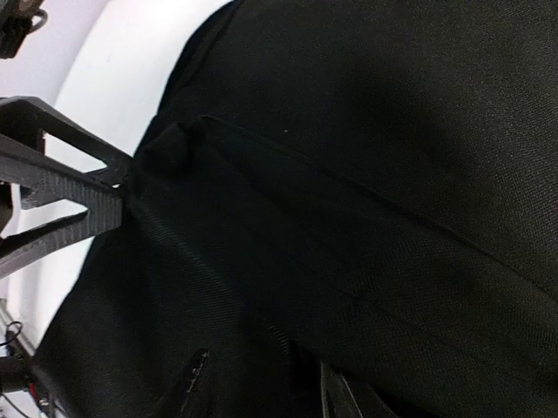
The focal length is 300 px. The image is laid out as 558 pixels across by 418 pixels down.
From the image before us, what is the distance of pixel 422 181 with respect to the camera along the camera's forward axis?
0.354 ft

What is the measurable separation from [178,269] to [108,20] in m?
0.611

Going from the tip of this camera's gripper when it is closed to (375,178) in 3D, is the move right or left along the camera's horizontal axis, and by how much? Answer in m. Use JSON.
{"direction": "right", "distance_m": 0.039}

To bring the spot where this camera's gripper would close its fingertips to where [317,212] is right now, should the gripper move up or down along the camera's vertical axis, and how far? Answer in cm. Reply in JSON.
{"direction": "up", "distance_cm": 5.0}

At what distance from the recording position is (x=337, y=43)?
0.447 ft

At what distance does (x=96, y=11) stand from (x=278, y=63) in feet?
2.178

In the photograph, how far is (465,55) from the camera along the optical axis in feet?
0.351

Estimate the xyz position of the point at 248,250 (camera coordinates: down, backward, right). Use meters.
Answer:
(0.017, -0.125, -0.010)

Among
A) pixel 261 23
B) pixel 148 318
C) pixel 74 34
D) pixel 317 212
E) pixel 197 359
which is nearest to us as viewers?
pixel 197 359

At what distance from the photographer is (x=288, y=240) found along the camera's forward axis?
0.121 meters

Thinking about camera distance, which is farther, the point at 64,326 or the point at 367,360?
the point at 64,326

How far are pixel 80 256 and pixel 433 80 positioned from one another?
0.415 meters

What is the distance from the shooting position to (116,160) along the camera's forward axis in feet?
0.512

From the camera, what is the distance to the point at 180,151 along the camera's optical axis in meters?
0.154

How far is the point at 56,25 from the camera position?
43.5 cm

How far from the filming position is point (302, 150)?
13.3 cm

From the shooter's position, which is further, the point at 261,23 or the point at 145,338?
the point at 261,23

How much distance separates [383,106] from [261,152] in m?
0.060

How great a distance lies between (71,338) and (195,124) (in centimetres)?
15.6

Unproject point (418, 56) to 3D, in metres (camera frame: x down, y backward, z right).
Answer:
(-0.071, -0.116, 0.068)

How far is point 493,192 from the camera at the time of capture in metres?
0.093

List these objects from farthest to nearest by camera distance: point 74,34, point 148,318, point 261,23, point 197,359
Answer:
point 74,34 > point 261,23 > point 148,318 > point 197,359

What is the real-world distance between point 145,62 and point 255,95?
1.048 ft

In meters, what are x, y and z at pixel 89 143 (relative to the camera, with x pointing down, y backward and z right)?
(-0.037, -0.145, -0.103)

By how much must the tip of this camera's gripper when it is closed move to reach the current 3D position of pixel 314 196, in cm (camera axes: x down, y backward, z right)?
(-5.7, -3.0, 1.5)

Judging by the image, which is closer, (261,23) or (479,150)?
(479,150)

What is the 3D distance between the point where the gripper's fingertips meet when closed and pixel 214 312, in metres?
0.044
